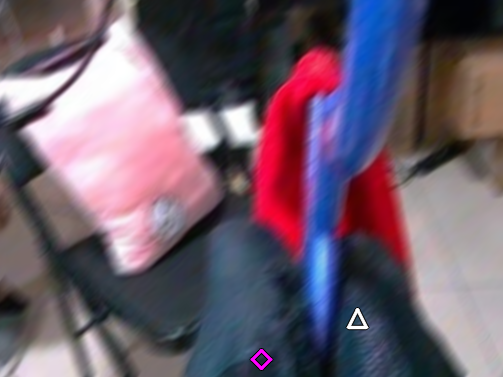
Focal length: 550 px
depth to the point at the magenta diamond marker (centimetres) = 6.0
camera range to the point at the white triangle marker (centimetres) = 6.8
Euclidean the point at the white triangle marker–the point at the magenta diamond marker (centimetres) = 1.5
